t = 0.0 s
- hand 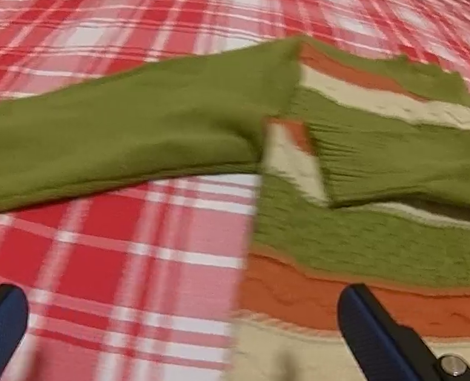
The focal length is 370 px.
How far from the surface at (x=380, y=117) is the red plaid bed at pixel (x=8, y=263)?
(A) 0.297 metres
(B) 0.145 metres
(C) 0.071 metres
A

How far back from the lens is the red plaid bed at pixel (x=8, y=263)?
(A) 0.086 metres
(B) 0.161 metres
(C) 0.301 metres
B

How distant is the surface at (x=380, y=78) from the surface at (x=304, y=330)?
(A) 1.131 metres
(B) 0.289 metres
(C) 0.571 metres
B

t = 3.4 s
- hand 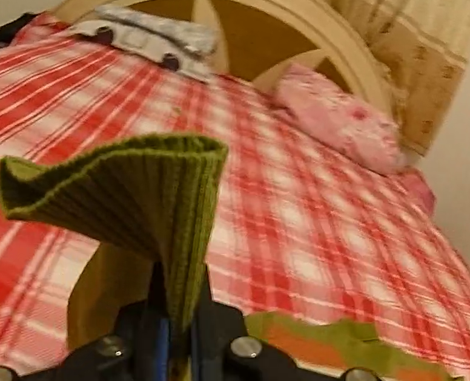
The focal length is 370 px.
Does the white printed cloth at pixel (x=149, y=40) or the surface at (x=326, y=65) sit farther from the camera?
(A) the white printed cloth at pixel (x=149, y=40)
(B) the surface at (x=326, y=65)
B

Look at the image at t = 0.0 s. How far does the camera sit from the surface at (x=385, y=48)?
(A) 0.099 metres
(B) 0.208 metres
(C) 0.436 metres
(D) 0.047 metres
C

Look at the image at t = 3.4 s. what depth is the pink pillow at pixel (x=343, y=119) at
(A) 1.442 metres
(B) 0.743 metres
A

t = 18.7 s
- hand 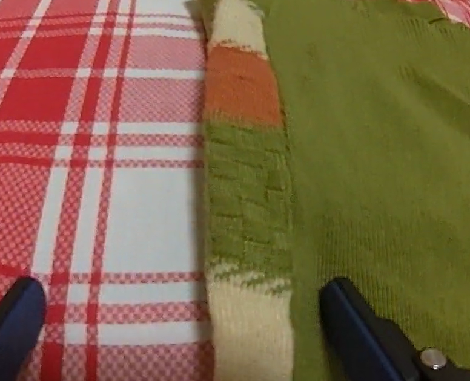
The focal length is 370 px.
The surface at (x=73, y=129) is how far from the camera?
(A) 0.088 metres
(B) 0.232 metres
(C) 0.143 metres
C

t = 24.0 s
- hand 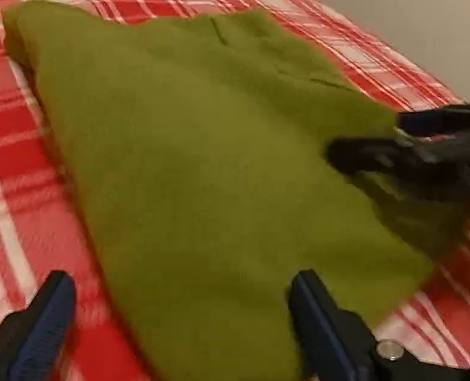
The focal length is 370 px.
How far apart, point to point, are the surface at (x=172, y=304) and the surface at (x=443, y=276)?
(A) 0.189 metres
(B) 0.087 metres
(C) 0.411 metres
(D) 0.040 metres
A

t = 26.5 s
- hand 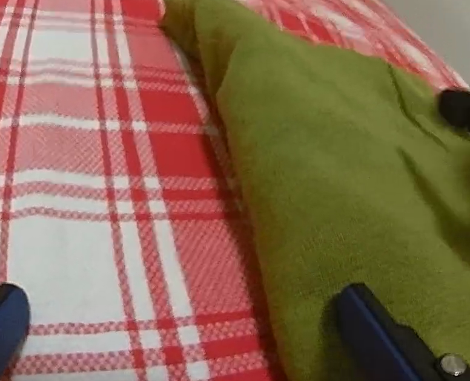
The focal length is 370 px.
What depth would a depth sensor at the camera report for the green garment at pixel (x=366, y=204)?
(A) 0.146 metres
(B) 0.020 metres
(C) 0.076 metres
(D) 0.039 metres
A

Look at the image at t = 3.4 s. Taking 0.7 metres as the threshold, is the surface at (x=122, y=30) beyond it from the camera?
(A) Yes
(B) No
A

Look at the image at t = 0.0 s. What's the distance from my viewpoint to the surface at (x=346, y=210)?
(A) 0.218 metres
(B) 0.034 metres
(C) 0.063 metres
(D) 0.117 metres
A

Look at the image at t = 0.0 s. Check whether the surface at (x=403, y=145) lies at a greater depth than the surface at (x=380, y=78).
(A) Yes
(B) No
B

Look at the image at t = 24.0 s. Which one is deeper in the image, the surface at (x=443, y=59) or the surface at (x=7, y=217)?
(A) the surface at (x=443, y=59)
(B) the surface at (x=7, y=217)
A

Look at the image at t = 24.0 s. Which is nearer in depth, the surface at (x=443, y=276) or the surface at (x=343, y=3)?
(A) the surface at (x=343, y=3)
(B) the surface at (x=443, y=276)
B

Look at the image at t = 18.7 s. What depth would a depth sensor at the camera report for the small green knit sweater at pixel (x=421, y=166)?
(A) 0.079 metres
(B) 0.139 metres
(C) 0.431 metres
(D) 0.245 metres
B

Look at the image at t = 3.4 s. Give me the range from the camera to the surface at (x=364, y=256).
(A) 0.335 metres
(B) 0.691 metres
B

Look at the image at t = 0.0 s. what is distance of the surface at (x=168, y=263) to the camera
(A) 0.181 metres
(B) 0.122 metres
A

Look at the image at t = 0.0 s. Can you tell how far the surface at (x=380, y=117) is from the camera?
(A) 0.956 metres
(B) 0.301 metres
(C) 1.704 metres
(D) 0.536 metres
B

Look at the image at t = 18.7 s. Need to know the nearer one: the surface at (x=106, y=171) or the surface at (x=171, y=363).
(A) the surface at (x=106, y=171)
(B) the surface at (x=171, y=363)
B

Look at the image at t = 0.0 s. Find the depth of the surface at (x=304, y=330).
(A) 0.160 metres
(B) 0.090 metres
A

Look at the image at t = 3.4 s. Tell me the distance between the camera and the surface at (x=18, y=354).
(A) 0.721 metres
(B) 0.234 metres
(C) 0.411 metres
B

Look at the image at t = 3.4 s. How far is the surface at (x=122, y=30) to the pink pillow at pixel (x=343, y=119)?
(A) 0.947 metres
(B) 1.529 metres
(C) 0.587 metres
A

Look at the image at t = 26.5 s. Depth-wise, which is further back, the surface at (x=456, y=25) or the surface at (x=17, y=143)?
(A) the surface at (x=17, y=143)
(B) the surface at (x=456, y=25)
B

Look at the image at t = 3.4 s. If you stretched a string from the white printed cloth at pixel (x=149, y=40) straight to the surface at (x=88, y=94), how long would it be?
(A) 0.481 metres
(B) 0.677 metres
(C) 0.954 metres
B

